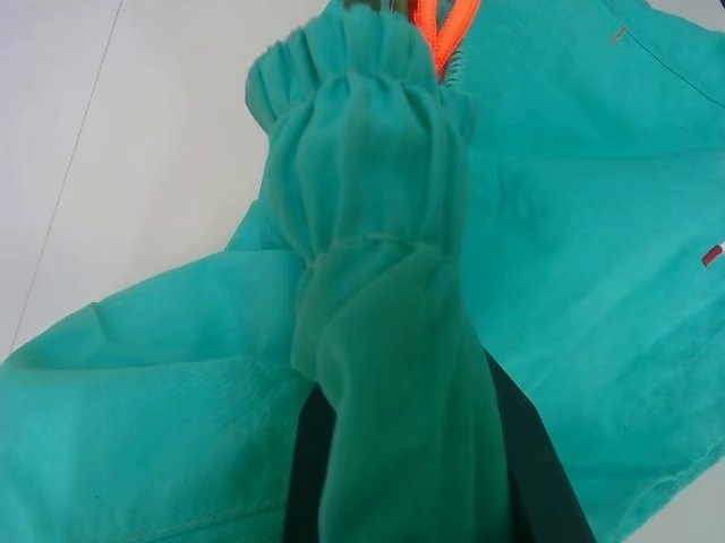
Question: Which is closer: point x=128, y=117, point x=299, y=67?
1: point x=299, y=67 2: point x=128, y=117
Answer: 1

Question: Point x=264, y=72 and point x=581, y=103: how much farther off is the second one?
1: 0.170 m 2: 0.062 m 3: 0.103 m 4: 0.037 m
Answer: 3

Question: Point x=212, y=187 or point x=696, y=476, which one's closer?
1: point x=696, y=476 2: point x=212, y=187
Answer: 1

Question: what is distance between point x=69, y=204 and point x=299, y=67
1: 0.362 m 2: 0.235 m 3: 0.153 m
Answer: 2

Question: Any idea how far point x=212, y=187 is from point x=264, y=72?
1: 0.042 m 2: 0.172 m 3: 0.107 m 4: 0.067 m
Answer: 2

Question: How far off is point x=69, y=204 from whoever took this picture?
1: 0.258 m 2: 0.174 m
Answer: 1

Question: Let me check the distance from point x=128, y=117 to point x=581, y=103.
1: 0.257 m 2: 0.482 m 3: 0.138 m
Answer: 1

